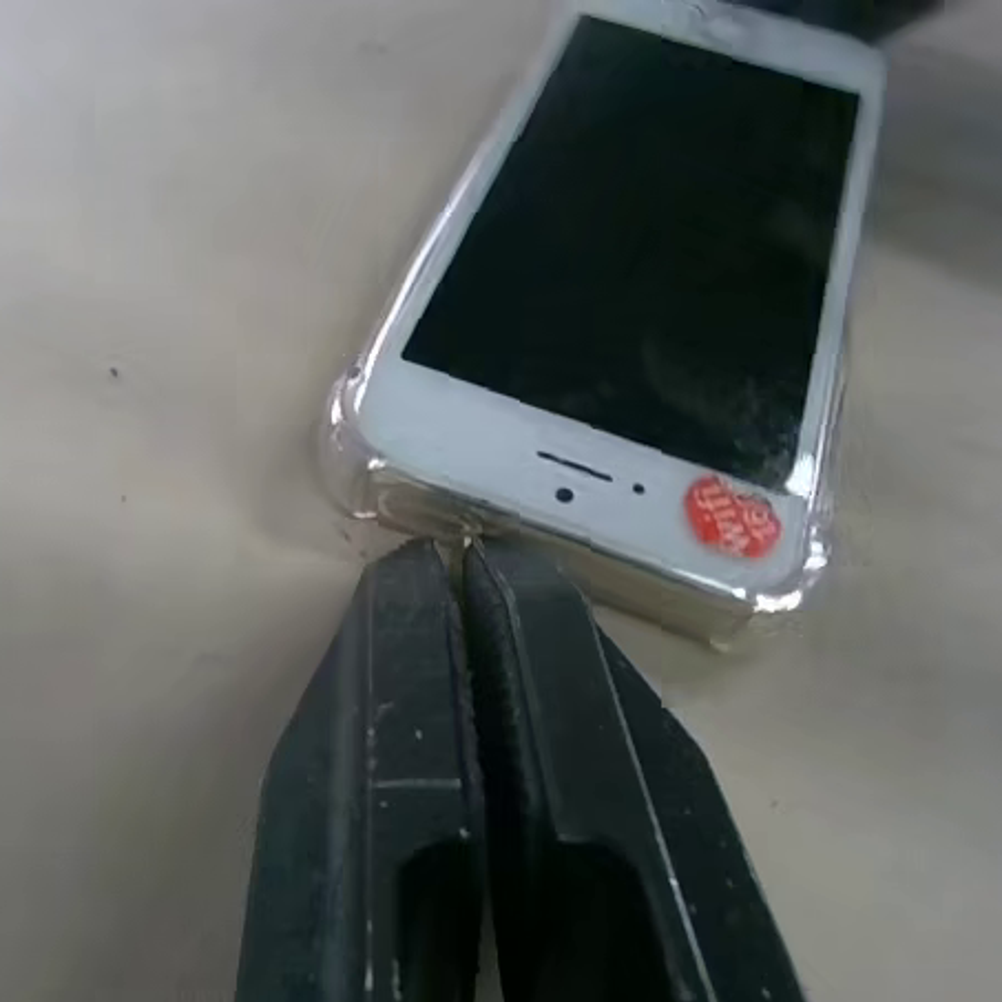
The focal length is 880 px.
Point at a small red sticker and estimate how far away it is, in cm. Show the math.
Location: (735, 512)
Edges: (684, 499), (774, 542)
Size in the image = sqrt((774 - 684)^2 + (542 - 499)^2) = 100 px
Physical size ≈ 1.1 cm
Depth = focal length * physical size / size in the image = 880 * 1.1 / 100 = 9.7 cm
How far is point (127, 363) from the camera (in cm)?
11.6
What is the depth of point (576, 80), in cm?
13.8
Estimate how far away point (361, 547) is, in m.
0.11
